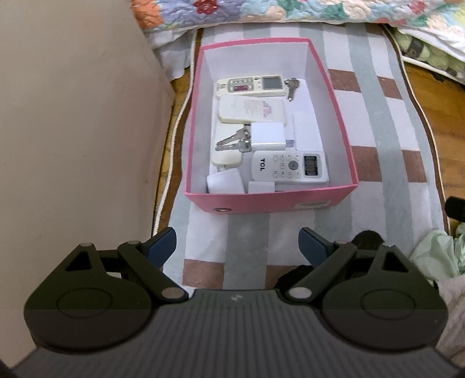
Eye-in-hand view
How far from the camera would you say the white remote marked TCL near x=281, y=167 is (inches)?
13.4
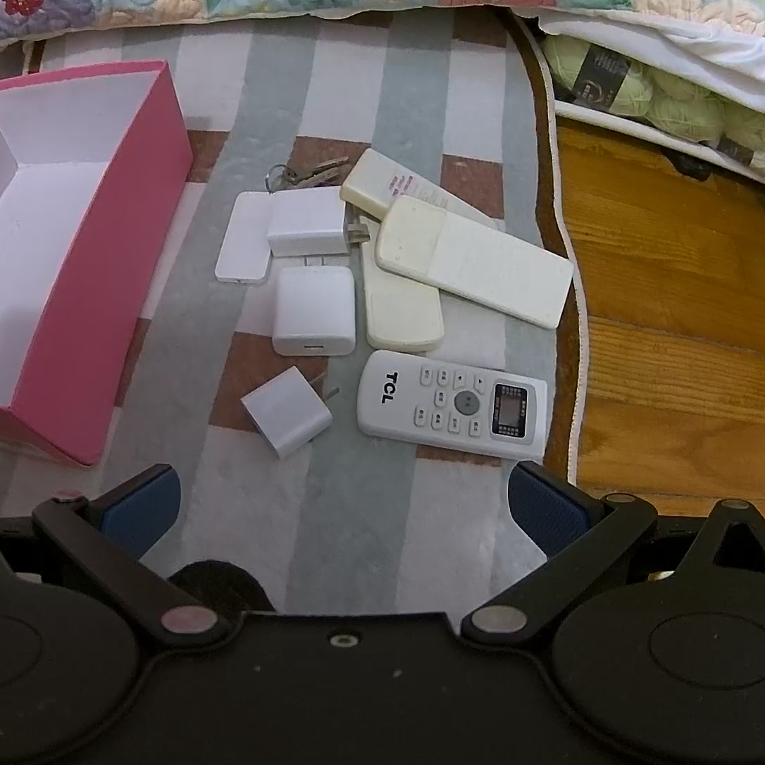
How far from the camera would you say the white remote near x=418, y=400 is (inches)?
12.9
